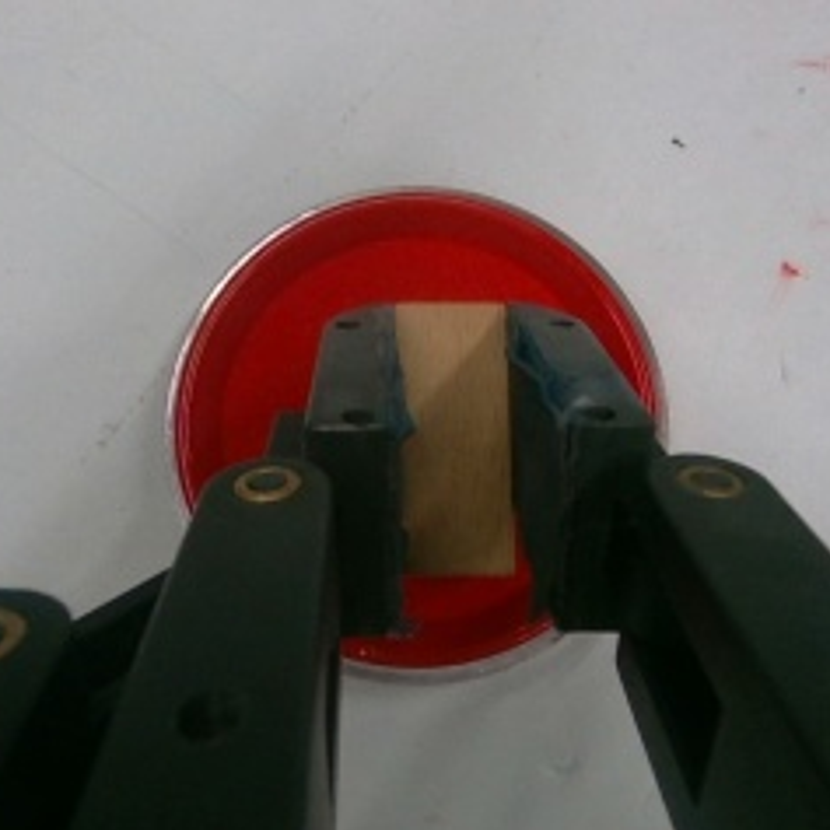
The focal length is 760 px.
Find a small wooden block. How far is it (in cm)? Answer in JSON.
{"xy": [453, 358], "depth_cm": 9.3}
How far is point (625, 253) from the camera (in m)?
0.14
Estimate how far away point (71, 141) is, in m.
0.14
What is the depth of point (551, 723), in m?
0.13
